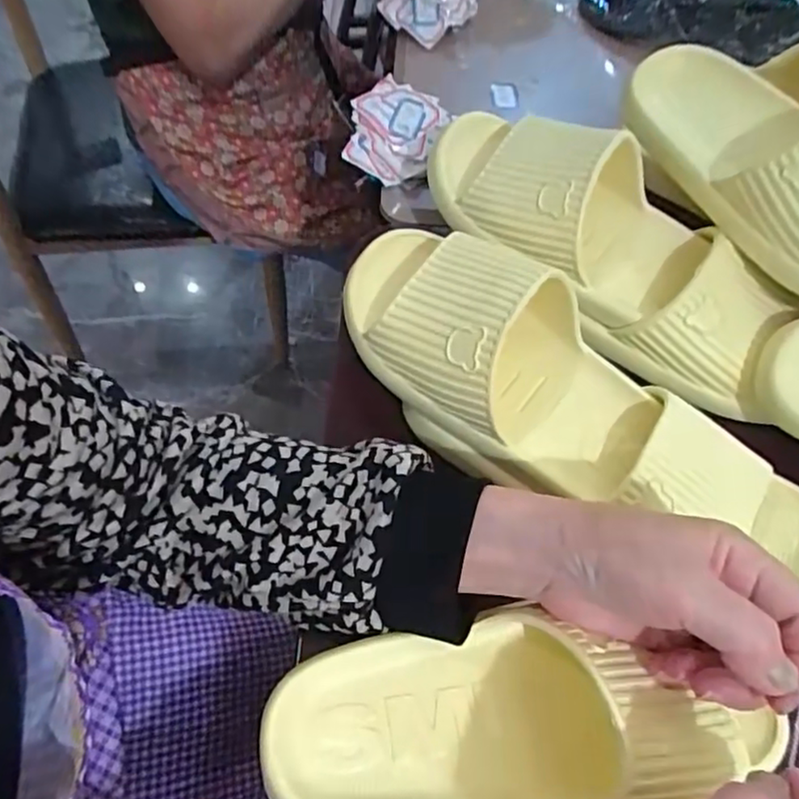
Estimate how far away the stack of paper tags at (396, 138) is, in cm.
54.6
